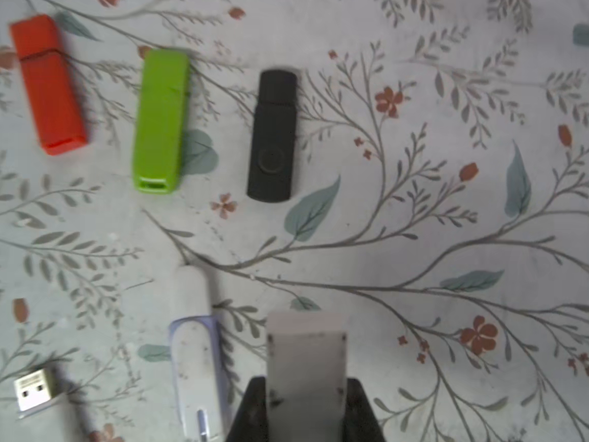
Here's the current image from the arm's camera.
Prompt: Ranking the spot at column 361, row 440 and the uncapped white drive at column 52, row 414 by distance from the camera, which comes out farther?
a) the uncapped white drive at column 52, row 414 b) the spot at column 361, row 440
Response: a

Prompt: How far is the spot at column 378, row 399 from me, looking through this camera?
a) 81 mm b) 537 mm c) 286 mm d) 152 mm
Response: d

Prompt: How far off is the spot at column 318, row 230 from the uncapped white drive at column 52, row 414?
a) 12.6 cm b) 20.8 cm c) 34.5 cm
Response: a

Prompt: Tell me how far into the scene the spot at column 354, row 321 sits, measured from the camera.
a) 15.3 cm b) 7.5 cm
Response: a

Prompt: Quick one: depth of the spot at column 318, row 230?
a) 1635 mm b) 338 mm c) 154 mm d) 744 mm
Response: c

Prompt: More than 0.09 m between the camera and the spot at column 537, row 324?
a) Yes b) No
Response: a

